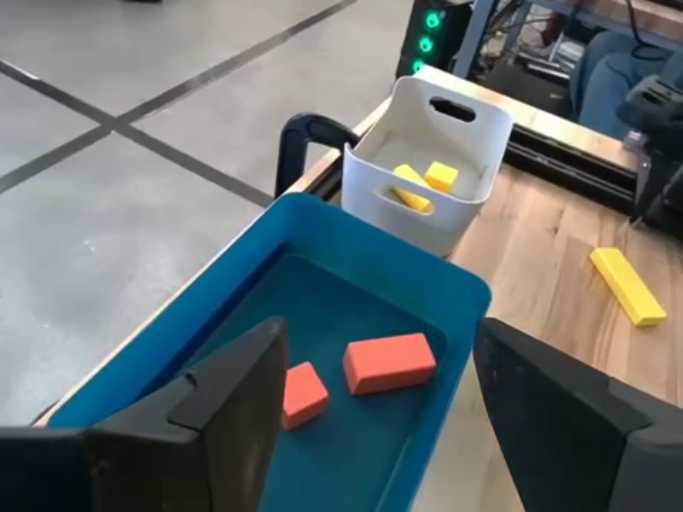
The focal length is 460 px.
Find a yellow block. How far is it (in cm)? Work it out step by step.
Location: (639, 305)
Opposite edges: (599, 248), (653, 323)
Size in pixels = sqrt((653 - 599)^2 + (323 - 248)^2) = 92 px
Physical size: about 9.2 cm
Distance = focal length * physical size / size in pixels = 460 * 9.2 / 92 = 46.0 cm
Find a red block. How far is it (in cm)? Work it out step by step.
Location: (390, 363)
Opposite edges: (385, 337), (392, 386)
Size in pixels = sqrt((392 - 385)^2 + (386 - 337)^2) = 49 px
Physical size: about 3.6 cm
Distance = focal length * physical size / size in pixels = 460 * 3.6 / 49 = 33.8 cm
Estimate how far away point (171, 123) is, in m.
1.944
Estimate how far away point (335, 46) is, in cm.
271.3
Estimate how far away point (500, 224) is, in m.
0.509
